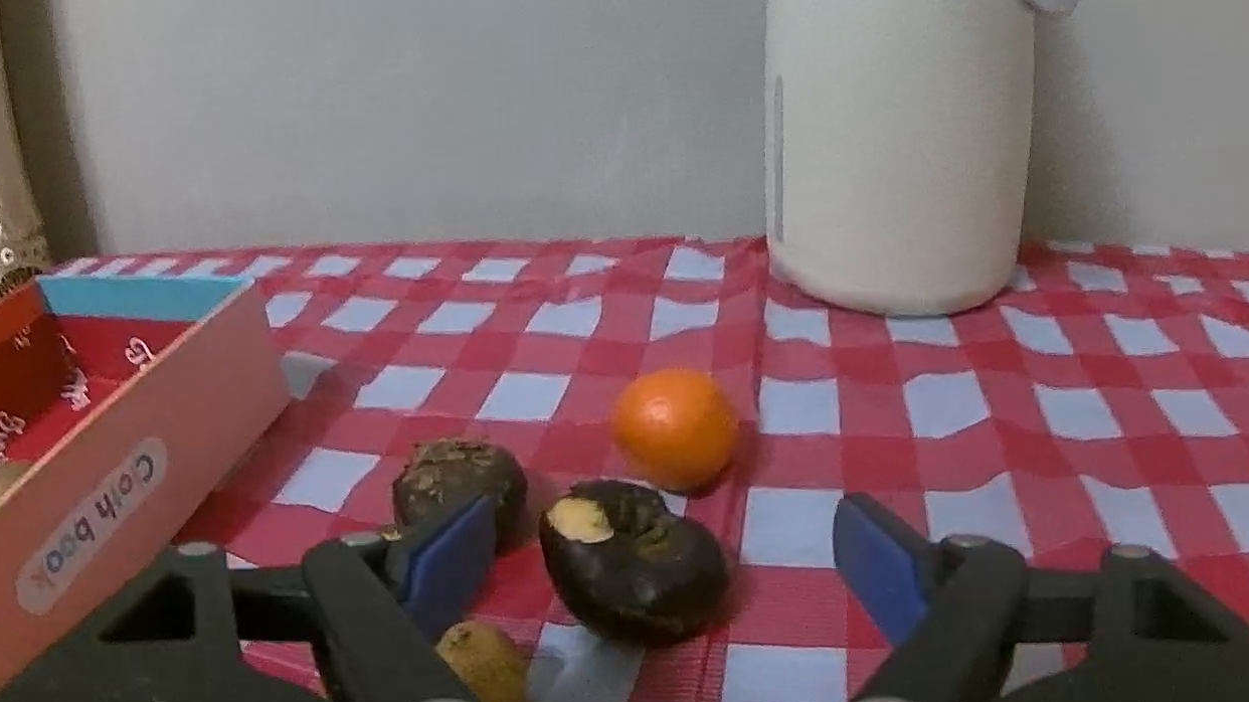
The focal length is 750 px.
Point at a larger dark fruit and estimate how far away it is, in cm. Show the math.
Pixel: (645, 574)
Edges: (552, 507), (708, 623)
Size in pixels = √((708 - 552)² + (623 - 507)²) = 194 px
True size ≈ 4.9 cm
Distance from the camera = focal length × true size / size in pixels = 750 × 4.9 / 194 = 18.9 cm
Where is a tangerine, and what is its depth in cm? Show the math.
Pixel: (673, 415)
Edges: (640, 377), (714, 479)
Size in pixels = √((714 - 640)² + (479 - 377)²) = 126 px
True size ≈ 3.8 cm
Distance from the camera = focal length × true size / size in pixels = 750 × 3.8 / 126 = 22.6 cm
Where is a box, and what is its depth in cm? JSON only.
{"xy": [131, 388], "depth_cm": 19.1}
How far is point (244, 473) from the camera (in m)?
0.25
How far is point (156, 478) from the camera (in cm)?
20.3
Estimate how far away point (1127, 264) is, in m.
0.37
